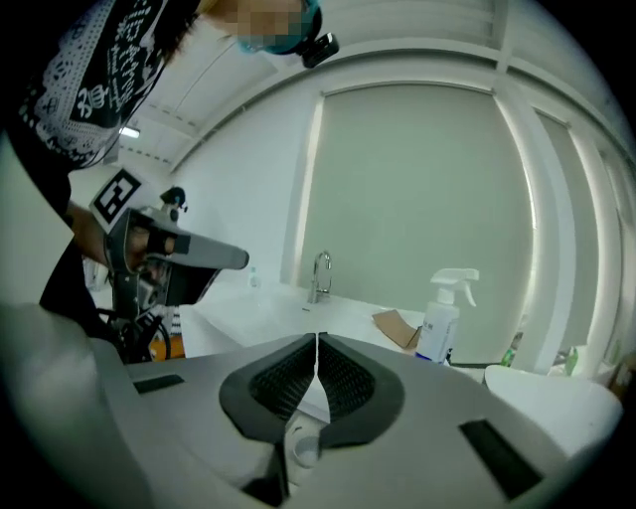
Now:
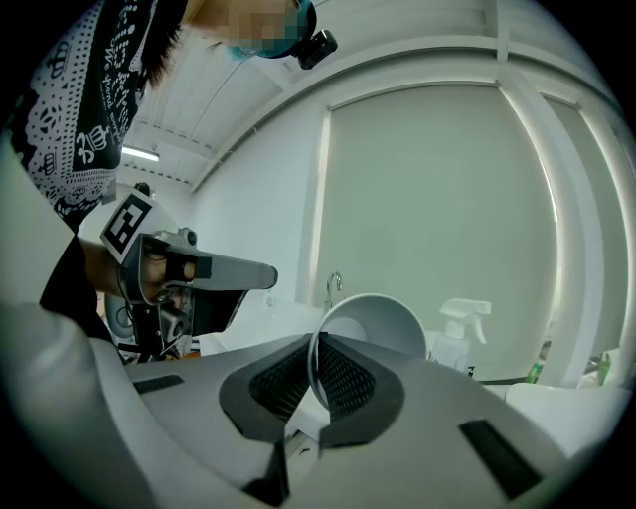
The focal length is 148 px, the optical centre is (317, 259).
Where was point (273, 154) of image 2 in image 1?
[262, 133]
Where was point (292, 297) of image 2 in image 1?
[277, 277]
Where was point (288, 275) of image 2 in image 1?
[273, 255]
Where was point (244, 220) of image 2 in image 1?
[228, 200]
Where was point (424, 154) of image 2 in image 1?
[414, 147]
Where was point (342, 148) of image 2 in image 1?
[334, 133]
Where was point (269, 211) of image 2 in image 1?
[255, 191]
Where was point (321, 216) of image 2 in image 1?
[308, 198]
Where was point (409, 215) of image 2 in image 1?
[395, 203]
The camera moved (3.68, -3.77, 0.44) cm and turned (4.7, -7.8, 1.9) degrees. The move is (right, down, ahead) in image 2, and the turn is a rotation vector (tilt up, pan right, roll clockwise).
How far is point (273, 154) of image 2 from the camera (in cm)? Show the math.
Same point in image 1: (262, 133)
Lens distortion: too large to triangulate
Depth by eye ≈ 126.1 cm
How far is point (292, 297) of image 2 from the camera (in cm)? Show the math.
Same point in image 1: (277, 277)
Lens distortion: small
Corrected for the turn = (277, 277) rotated by (-4.7, 7.8, -1.9) degrees = (298, 290)
Disparity in y = 290 − 297 = -7 px, too small to triangulate
Depth by eye ≈ 89.3 cm
